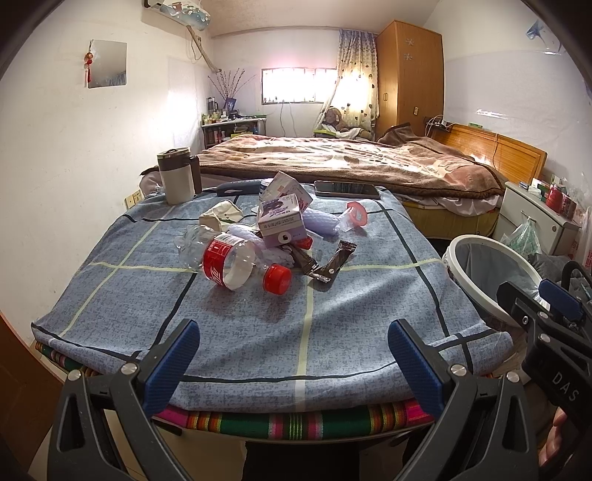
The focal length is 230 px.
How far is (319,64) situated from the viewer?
210.4 centimetres

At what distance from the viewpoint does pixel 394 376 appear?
0.143m

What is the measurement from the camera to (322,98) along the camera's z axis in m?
2.378

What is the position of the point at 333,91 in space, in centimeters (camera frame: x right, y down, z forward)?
(51.1, -203.1, 224.9)

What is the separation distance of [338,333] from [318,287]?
7.2 cm

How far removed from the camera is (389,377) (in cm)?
14.3

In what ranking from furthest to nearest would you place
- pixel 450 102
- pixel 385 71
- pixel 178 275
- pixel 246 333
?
pixel 385 71, pixel 450 102, pixel 178 275, pixel 246 333

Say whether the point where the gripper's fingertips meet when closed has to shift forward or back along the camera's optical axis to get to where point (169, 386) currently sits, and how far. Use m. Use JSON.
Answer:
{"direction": "back", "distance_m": 0.059}

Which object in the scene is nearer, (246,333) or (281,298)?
(246,333)

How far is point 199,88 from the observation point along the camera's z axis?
6.562 feet

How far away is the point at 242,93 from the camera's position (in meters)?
2.366

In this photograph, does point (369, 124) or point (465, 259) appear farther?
point (369, 124)

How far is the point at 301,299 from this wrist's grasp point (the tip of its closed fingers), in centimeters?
12.2

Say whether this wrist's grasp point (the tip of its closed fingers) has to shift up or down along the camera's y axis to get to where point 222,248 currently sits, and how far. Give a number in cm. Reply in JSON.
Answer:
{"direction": "up", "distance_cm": 4.3}

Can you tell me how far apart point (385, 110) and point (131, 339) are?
9.329 ft

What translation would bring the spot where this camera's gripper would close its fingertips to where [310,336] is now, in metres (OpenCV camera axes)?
(0.017, 0.040, 0.071)

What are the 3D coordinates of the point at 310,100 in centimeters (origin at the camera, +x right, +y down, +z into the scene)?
(23.1, -198.2, 241.8)

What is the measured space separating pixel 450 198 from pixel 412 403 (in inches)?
38.35

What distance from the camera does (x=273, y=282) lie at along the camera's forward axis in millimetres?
227

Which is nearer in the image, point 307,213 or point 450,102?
point 307,213

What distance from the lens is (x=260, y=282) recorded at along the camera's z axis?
0.277 meters

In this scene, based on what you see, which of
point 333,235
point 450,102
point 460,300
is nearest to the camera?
point 460,300

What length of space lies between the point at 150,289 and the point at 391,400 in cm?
29.9

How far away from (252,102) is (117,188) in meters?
2.110

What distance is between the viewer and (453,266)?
289 mm

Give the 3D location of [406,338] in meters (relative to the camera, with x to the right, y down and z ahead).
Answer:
(0.051, 0.037, 0.088)

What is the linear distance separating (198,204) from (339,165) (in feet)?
2.611
